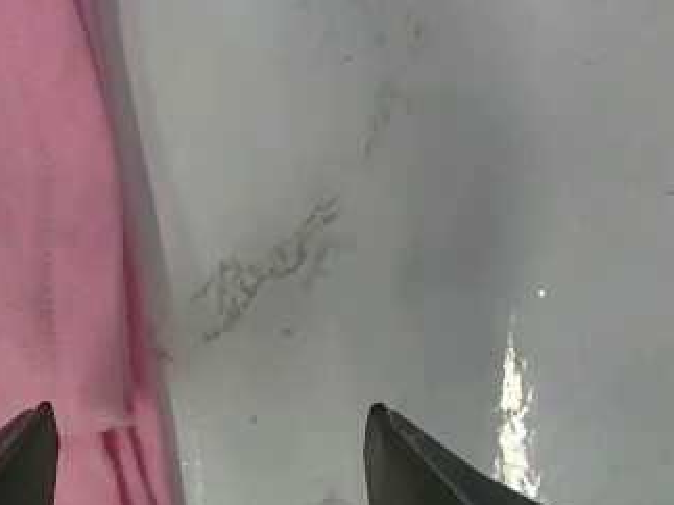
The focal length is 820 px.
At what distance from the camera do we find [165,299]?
17.4 centimetres

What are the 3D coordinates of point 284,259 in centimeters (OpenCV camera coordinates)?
(-1.1, 0.2, 17.1)

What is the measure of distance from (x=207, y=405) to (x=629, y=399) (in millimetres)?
87

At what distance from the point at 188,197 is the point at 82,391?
5.0cm

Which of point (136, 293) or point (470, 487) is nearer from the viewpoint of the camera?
point (470, 487)

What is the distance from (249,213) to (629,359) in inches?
3.20

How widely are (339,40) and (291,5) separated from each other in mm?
12

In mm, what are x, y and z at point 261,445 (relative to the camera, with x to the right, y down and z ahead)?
(-17, 42, 177)

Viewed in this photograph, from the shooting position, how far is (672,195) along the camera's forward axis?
0.543ft

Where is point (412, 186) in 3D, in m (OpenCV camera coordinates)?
(0.014, -0.013, 0.168)

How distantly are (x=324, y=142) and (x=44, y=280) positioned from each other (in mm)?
68

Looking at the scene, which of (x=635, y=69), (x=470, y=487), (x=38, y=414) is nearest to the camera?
(x=470, y=487)

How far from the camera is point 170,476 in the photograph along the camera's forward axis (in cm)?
18.0

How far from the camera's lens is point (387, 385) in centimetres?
17.3

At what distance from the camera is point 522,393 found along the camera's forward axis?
0.565 feet

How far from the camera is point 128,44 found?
0.547 feet

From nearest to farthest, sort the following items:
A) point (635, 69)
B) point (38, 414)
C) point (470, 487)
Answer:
point (470, 487)
point (38, 414)
point (635, 69)

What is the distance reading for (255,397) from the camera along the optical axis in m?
0.176

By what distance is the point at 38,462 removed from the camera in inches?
4.97

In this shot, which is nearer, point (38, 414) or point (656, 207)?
point (38, 414)

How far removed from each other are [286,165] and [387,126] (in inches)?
0.84

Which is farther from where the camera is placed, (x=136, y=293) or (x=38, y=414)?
(x=136, y=293)

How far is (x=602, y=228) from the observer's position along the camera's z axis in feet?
0.548
